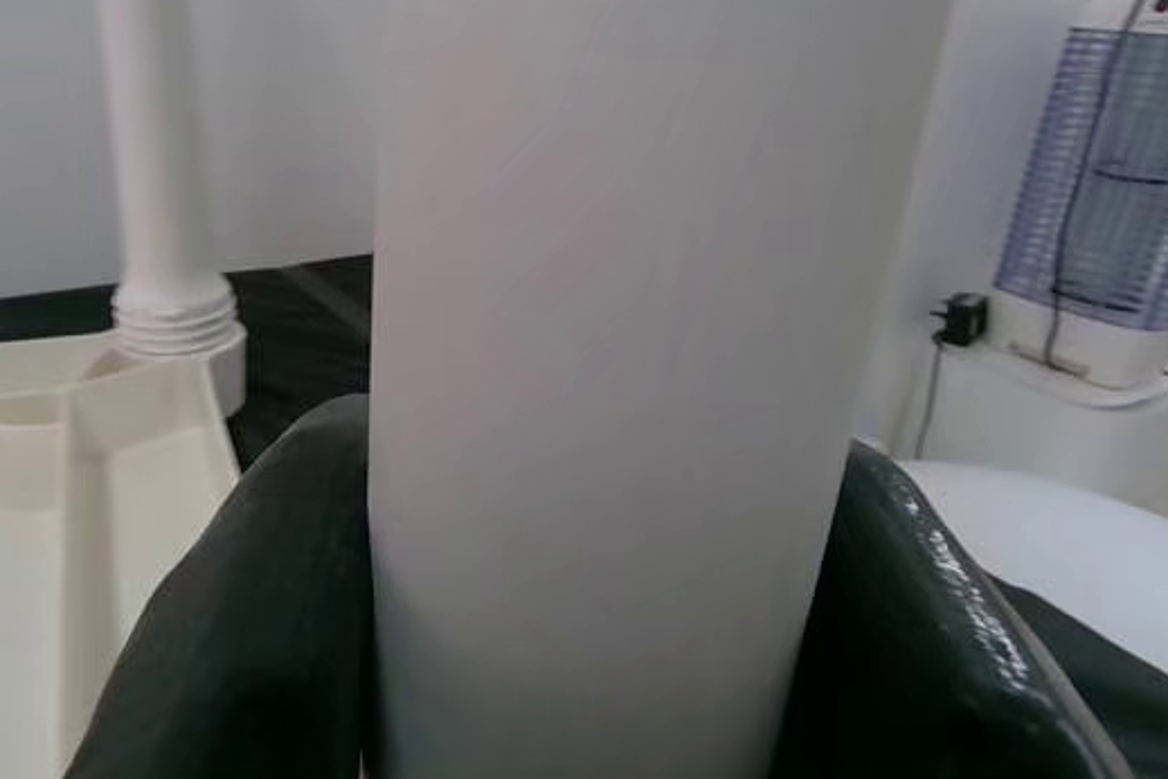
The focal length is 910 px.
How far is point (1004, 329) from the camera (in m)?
1.010
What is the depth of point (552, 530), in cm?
5.7
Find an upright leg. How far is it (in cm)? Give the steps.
Location: (660, 320)
Edges: (374, 351), (862, 368)
Size in the image = sqrt((862 - 374)^2 + (368 - 351)^2) = 488 px
Actual size: about 3.2 cm
Distance from the camera = focal length * actual size / size in the image = 910 * 3.2 / 488 = 6.0 cm
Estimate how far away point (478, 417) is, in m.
0.057
